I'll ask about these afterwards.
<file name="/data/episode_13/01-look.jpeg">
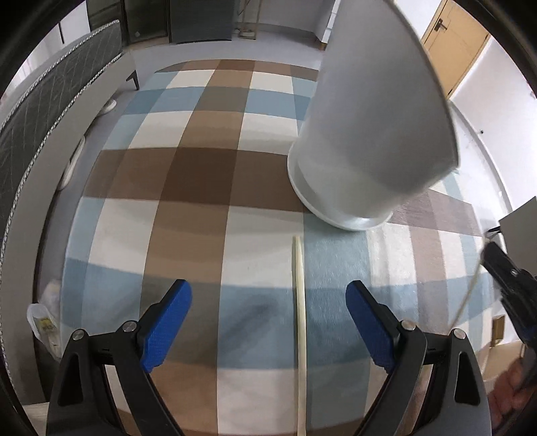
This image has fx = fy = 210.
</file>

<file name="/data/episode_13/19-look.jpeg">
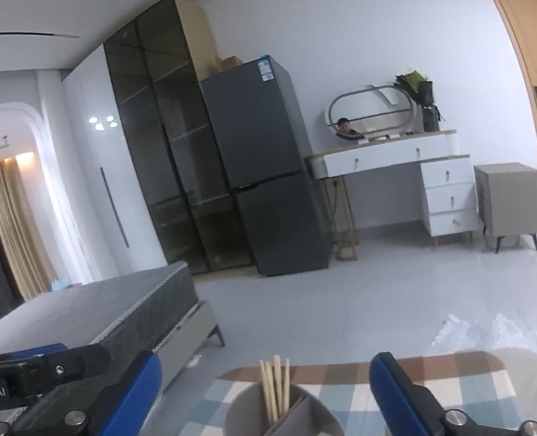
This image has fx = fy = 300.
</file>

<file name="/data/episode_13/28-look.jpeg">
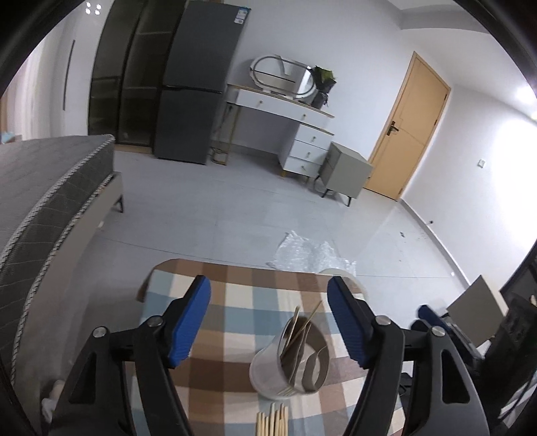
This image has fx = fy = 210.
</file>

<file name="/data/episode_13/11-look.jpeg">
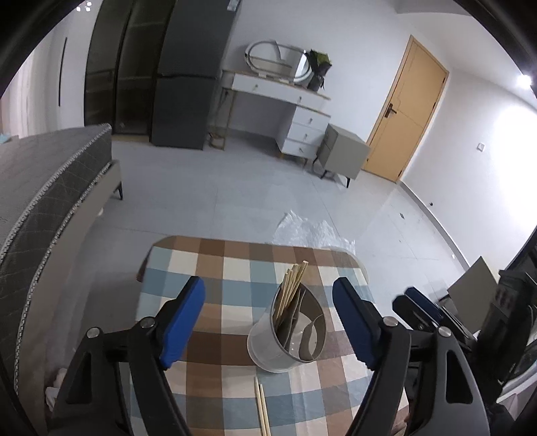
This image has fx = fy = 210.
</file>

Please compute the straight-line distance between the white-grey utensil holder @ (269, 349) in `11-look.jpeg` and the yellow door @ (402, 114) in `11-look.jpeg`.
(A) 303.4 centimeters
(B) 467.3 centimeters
(A) 303.4 centimeters
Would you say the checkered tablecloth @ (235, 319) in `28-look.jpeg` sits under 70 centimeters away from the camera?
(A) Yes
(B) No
(A) Yes
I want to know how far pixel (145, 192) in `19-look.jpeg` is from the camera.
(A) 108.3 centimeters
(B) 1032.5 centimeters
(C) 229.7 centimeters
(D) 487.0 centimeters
(C) 229.7 centimeters
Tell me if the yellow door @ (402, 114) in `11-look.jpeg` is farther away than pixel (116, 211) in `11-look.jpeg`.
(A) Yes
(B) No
(A) Yes
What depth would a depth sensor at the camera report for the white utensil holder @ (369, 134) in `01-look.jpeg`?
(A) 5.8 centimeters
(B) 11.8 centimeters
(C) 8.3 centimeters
(C) 8.3 centimeters
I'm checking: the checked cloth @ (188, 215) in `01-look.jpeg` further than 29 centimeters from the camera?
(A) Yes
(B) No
(B) No
